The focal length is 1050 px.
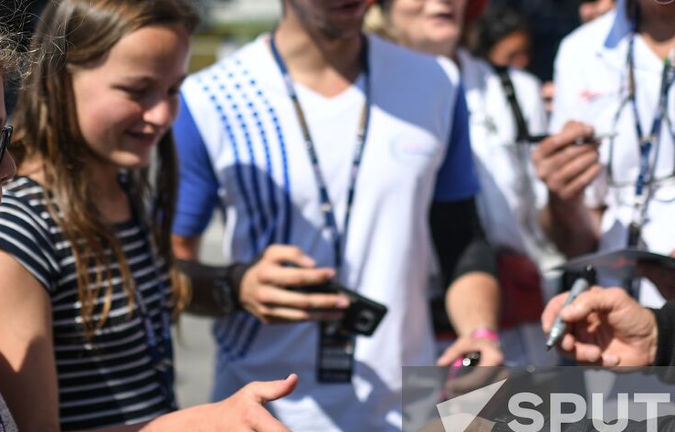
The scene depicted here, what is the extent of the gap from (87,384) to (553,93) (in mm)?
1745

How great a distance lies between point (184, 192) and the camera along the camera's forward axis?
2.82 meters

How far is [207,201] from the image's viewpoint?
283 centimetres

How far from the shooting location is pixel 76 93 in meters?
2.37

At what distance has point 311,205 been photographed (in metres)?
2.74

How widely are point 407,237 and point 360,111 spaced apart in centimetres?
36

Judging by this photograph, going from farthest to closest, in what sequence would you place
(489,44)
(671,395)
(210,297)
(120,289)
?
(489,44) → (210,297) → (120,289) → (671,395)

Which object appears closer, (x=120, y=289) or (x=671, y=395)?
(x=671, y=395)

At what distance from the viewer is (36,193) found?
2226 millimetres

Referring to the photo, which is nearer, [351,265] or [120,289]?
[120,289]

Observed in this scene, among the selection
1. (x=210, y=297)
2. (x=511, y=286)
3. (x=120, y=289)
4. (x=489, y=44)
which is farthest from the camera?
(x=489, y=44)

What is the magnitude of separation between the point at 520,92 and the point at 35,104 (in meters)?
2.07

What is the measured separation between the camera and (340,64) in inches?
113

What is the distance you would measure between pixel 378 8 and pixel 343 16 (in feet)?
5.21

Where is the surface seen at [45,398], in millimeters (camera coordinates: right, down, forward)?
(-559, 348, 2042)

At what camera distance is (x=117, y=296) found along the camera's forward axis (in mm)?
2274

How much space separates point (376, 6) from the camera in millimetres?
4339

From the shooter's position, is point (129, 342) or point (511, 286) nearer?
point (129, 342)

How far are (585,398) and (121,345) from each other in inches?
38.4

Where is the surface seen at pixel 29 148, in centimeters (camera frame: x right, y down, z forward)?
(-69, -15, 234)

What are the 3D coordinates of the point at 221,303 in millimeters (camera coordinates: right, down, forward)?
(-295, 222, 2693)

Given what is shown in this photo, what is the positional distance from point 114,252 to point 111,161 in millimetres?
227

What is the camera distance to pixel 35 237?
7.00ft
